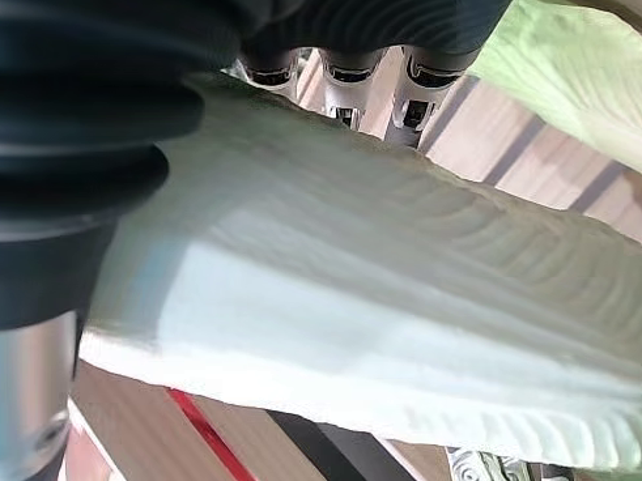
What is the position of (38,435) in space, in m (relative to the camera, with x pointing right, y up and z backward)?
(-0.050, -0.035, -0.070)

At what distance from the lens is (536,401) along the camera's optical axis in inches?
4.16

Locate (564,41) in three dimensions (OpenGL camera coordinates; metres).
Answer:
(0.187, 0.153, -0.342)

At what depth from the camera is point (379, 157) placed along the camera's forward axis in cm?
10.5

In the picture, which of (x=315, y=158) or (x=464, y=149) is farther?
(x=464, y=149)

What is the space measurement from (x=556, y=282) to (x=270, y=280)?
0.079 m

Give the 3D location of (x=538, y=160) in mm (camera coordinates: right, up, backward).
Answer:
(225, 83, -451)

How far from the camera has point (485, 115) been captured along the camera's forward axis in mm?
473

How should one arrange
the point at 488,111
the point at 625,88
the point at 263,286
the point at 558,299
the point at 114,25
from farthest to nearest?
the point at 488,111 → the point at 625,88 → the point at 558,299 → the point at 263,286 → the point at 114,25

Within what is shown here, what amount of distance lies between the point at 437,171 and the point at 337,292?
0.154 feet

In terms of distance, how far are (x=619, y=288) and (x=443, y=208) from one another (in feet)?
0.210

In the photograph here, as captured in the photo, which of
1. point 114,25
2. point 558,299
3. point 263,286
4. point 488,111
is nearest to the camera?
point 114,25

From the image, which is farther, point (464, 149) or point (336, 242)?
point (464, 149)

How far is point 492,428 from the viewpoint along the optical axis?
106 millimetres

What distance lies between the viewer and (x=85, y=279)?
0.214 ft

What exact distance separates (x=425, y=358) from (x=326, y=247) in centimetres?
3.6

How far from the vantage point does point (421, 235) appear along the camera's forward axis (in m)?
0.103

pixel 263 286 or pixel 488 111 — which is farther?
pixel 488 111

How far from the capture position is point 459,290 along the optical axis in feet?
0.335

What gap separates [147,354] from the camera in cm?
8.6

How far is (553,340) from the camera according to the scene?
0.109 meters

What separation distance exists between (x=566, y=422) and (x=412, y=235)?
66 mm

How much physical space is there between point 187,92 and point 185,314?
1.72 inches
